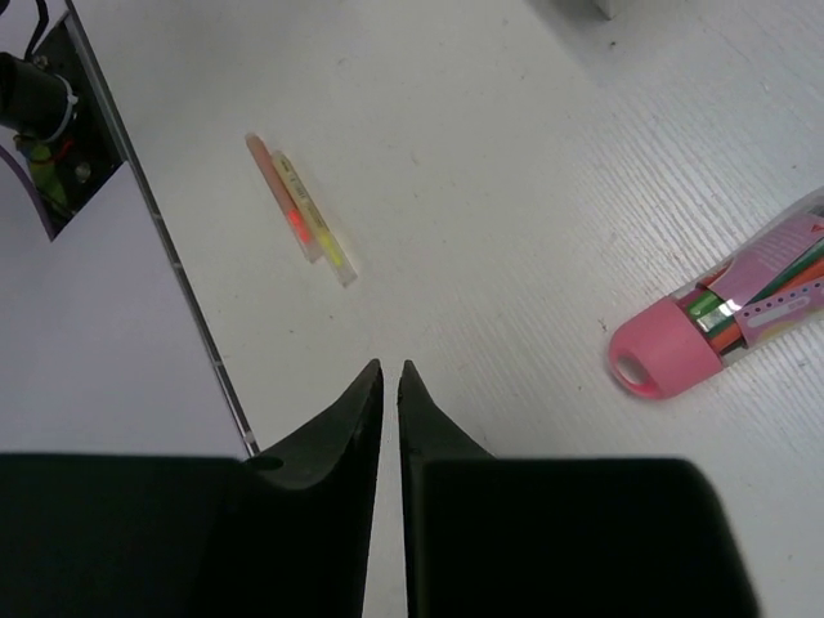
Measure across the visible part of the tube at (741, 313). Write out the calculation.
Real span: about 3.8 cm
Edge pixels: (710, 270), (762, 343)
Apparent span = sqrt((762 - 710)^2 + (343 - 270)^2) = 90 px
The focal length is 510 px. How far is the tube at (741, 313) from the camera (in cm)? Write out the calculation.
Depth = focal length * real span / apparent span = 510 * 3.8 / 90 = 21.5 cm
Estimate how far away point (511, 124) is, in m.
0.308
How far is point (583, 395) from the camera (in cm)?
27.8
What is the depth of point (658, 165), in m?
0.272
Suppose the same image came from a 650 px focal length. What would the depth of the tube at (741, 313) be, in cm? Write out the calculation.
Depth = focal length * real span / apparent span = 650 * 3.8 / 90 = 27.4 cm
